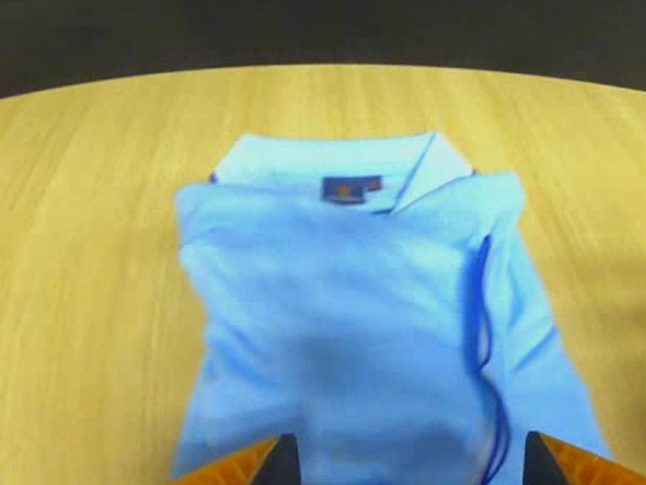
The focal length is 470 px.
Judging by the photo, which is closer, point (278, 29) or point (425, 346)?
point (425, 346)

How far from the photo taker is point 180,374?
21.2cm

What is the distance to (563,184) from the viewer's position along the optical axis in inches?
10.90

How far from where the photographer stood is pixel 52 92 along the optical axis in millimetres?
386

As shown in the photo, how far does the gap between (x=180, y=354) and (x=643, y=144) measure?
0.38 m

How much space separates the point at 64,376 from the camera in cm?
21.3

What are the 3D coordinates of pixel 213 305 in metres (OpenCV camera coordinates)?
(-0.057, 0.036, 0.230)

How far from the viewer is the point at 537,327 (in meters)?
0.21

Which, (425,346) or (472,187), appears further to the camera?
(472,187)

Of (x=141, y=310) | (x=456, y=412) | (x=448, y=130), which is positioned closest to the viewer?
(x=456, y=412)

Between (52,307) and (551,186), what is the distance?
32.7cm

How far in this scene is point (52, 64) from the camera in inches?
13.80

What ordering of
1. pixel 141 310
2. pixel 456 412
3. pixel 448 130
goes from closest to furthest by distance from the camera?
pixel 456 412
pixel 141 310
pixel 448 130

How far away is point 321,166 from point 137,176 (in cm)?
12.7

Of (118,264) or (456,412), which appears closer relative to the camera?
(456,412)

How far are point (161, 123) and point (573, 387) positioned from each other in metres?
0.34

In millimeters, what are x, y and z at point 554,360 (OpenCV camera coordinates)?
(111, 66, 197)

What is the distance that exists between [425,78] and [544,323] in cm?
25.3

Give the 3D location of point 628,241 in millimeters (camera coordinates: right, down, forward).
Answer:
(192, -2, 246)

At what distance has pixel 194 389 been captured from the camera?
0.20 meters

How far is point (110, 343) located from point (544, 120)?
13.67 inches

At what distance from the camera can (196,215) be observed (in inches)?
10.44

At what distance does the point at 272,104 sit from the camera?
1.103 feet
